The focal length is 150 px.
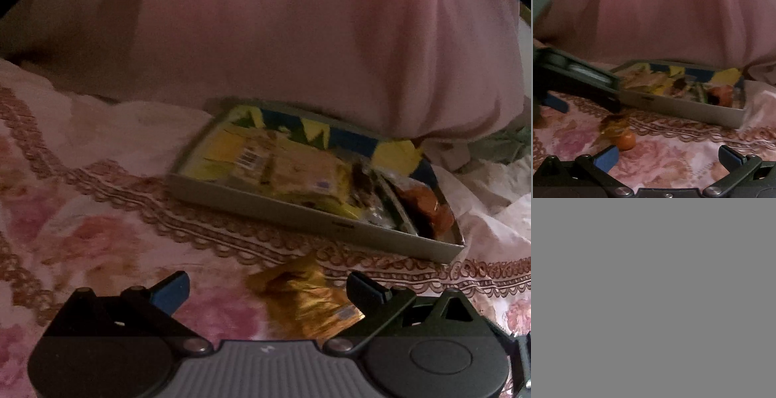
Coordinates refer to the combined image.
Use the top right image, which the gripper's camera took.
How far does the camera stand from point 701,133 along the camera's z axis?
0.23 metres

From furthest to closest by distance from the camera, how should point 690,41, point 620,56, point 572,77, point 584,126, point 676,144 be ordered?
point 620,56
point 690,41
point 584,126
point 676,144
point 572,77

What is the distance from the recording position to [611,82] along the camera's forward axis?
5.56 inches

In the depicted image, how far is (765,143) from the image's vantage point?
18.5 cm

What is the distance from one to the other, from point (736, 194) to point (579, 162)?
83 millimetres

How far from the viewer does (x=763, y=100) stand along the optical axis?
0.23m

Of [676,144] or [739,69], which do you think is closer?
[676,144]

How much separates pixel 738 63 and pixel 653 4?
0.40 meters

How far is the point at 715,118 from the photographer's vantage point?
0.23m

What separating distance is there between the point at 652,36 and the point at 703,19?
0.22 metres

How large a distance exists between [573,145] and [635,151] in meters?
0.11

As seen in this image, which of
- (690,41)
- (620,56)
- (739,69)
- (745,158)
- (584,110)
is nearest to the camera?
(745,158)

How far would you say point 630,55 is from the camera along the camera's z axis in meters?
0.65

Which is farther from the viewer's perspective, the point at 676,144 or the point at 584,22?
the point at 584,22

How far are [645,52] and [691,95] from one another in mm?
382

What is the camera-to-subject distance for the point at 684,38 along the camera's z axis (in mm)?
526

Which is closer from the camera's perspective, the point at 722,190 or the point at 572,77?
the point at 722,190

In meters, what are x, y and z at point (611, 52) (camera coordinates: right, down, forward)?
(-0.210, -0.223, 0.706)

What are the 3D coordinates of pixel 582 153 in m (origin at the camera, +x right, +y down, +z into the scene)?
(-0.116, 0.084, 0.218)

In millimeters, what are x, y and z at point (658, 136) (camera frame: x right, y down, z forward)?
(6, 58, 239)

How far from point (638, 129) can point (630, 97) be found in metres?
0.07

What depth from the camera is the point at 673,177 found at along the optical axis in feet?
0.56

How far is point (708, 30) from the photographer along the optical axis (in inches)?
17.91
